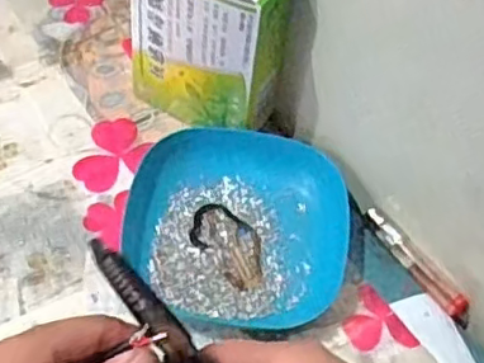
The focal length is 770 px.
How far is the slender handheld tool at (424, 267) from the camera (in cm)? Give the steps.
Opposite edges: (365, 211), (469, 316)
True size across the line of sight ≈ 9.4 cm
Size in pixels = √((469 − 365)² + (316 − 211)²) = 148 px
Depth = focal length × true size / size in pixels = 770 × 9.4 / 148 = 48.9 cm
